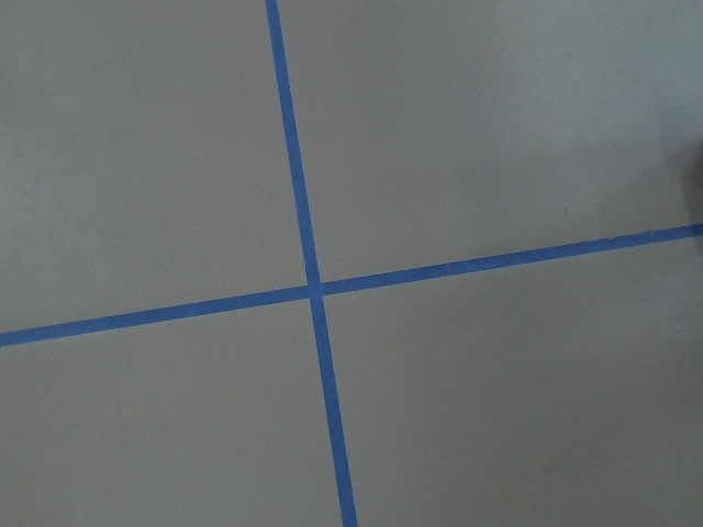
[request] From this vantage point, how far off is point column 108, row 508?
A: 34.9 cm
B: 72.1 cm
[reply] A
[request] If I'm looking through this camera, how far away is point column 270, row 320?
A: 77.0 cm
B: 53.8 cm
C: 26.3 cm
D: 37.6 cm
[reply] D
[request] What distance is point column 69, row 220 from the camera at?
A: 69.4 cm
B: 11.8 cm
C: 38.5 cm
D: 21.3 cm
[reply] C
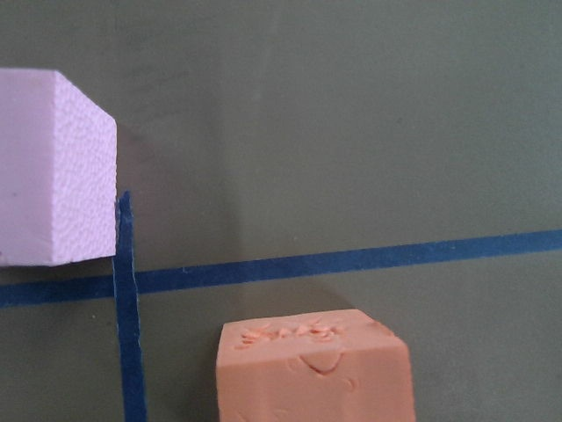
[request] From this vantage point, how far off is point column 308, row 69?
A: 63.7 cm
B: 42.3 cm
C: 28.2 cm
D: 18.7 cm
[reply] D
[request] If I'm looking through this camera, how far away is point column 61, row 143?
A: 12.3 cm
B: 6.2 cm
C: 48.0 cm
D: 24.3 cm
[reply] A
[request] What distance is point column 328, row 79 from the camera at?
A: 32.0 cm
B: 18.8 cm
[reply] B
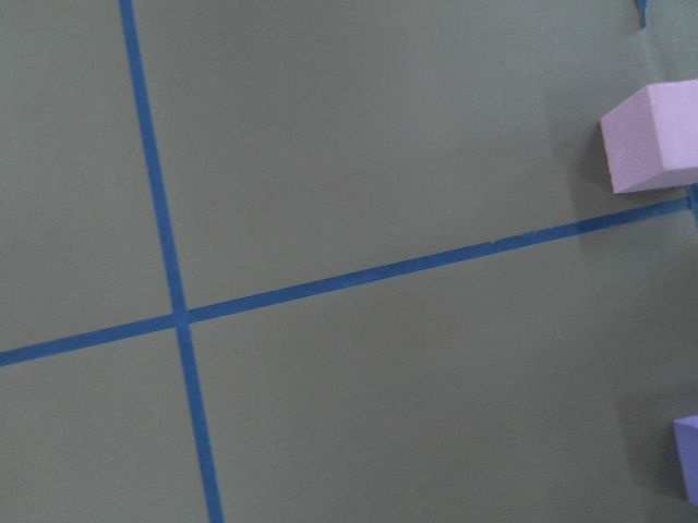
[request] From this vantage point, how far off is point column 131, row 180?
A: 61.6 cm
B: 36.5 cm
[reply] B
[request] If I'm looking through this camera, how far away is point column 5, row 160?
A: 36.0 cm
B: 77.1 cm
C: 52.7 cm
[reply] A
[request] What distance is point column 582, row 40 from the camera at?
A: 39.9 cm
B: 71.3 cm
[reply] A
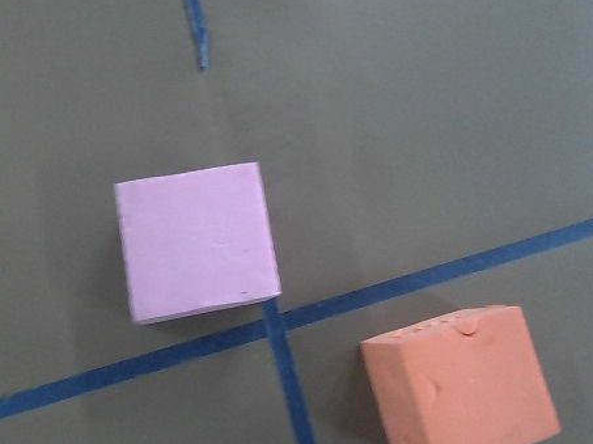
[request] From this vantage point, how far off is point column 114, row 36?
A: 91.5 cm
B: 29.5 cm
C: 51.9 cm
[reply] B
[request] If I'm looking through this camera, how far away is point column 449, row 186?
A: 12.2 cm
B: 7.6 cm
C: 31.4 cm
D: 19.6 cm
[reply] C
[request] What distance is point column 28, row 143 from the camera at?
A: 16.3 cm
B: 9.6 cm
C: 27.7 cm
[reply] C
